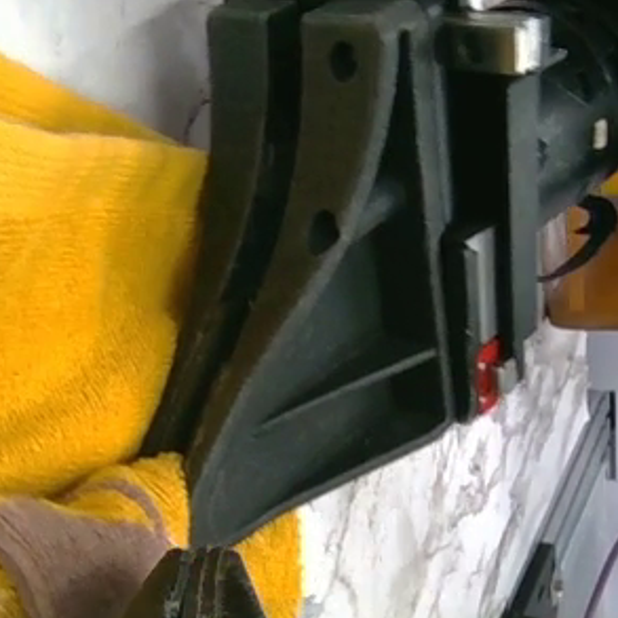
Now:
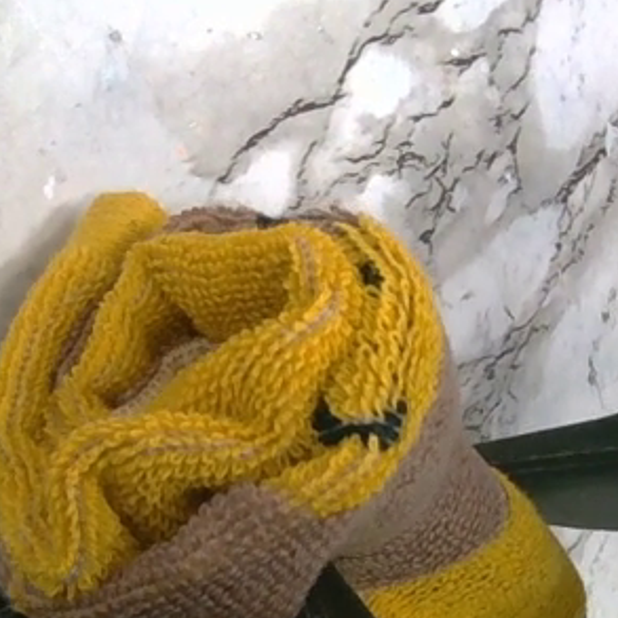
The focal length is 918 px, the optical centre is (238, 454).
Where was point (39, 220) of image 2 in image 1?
hidden
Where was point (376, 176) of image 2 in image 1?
hidden
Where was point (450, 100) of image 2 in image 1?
hidden
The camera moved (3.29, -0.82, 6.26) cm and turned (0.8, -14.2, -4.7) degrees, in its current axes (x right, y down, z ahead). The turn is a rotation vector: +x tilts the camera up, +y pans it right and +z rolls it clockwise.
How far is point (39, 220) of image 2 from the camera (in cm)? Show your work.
Match in image 1: hidden, so can't triangulate
Estimated depth: about 13.6 cm
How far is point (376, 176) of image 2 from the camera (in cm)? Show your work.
Match in image 1: hidden, so can't triangulate
Estimated depth: about 18.8 cm
